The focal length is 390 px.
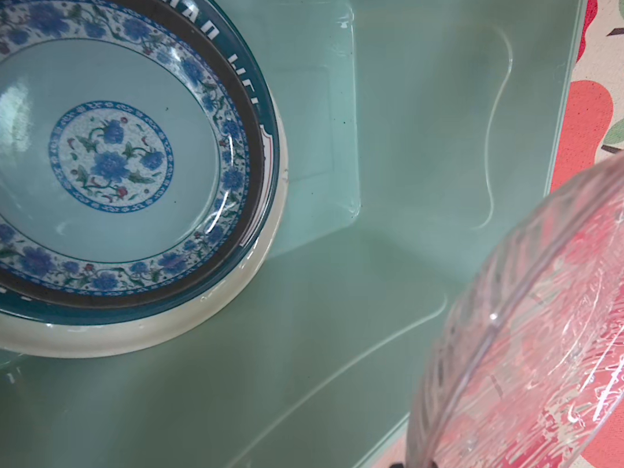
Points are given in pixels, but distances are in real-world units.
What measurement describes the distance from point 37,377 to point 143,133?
158 millimetres

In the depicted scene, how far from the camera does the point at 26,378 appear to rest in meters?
0.281

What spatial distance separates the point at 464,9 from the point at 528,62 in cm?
5.8

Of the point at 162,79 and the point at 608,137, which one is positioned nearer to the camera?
the point at 162,79

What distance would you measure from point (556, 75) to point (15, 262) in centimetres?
31.4

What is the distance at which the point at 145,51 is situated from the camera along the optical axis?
238mm

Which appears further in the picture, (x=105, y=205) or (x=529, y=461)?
(x=105, y=205)

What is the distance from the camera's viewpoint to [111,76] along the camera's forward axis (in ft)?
0.768

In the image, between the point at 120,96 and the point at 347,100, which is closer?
the point at 120,96

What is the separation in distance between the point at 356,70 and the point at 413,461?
1.122ft

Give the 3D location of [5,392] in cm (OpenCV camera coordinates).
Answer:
(-17.3, 8.9, 27.2)

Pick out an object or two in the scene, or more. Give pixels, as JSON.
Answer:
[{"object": "clear glass plate", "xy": [570, 321]}]

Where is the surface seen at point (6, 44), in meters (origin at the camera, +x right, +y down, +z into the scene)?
(-0.126, -0.074, 0.211)

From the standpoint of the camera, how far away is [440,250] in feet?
1.159

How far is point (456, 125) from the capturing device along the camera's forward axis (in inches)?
11.75

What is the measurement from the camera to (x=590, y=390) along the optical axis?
142mm

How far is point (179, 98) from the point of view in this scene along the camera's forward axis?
0.252 m

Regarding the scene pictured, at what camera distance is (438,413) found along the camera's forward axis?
82 millimetres
